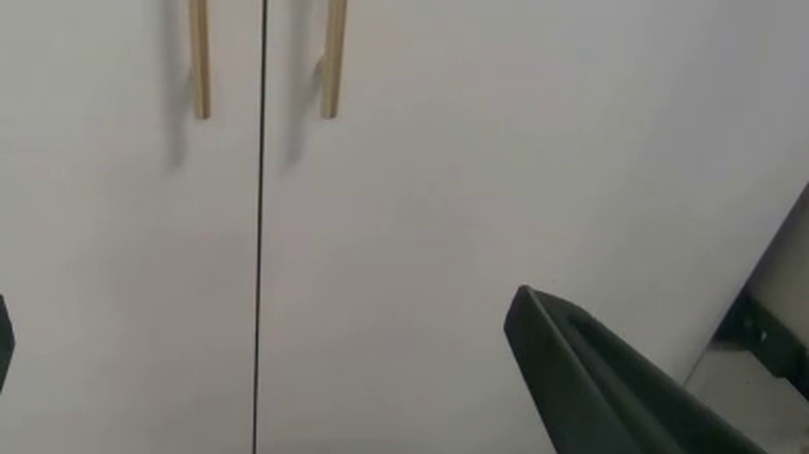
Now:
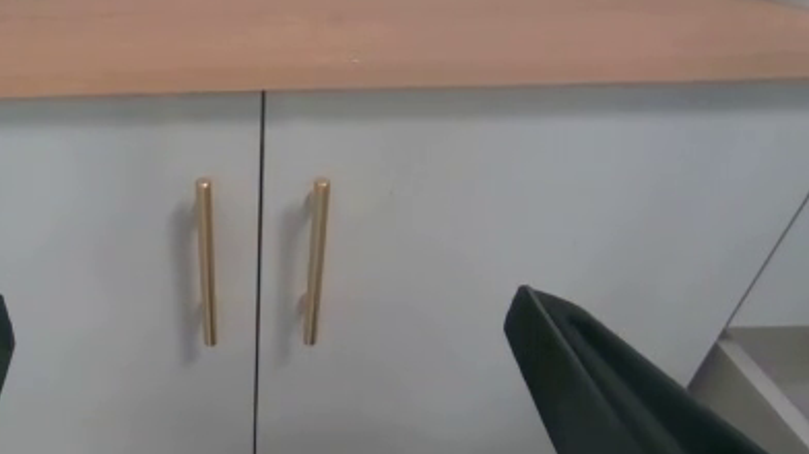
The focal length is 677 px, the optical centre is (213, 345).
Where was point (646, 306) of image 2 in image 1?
[753, 74]
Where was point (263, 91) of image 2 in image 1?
out of view
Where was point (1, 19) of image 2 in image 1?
out of view
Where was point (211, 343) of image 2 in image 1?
[204, 117]
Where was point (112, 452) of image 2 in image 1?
[87, 303]
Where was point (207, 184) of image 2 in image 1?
out of view
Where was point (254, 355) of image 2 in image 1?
[259, 153]
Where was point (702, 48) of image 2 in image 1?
out of view
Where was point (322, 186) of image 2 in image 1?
out of view
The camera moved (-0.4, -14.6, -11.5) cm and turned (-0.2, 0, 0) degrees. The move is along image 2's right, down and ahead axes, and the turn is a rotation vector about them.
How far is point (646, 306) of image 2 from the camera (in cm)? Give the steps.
In image 1: (753, 74)
Lens distortion: small
Without the rotation = (753, 74) rotated by (0.2, 0, 0) degrees = (754, 71)
Disparity in y = 71 - 306 = -235 px
Pixels from centre = 71 - 345 = -274 px
Depth = (focal length * move down - pixels from centre * move ahead) / disparity = (677 * (-14.6) - (-274) * (-11.5)) / (-235) = (-9884.2 - 3151) / (-235) = -13035.2 / (-235) = 55.5 cm
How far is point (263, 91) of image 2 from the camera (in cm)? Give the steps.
In image 1: out of view, so can't triangulate
Depth by eye ≈ 42.6 cm
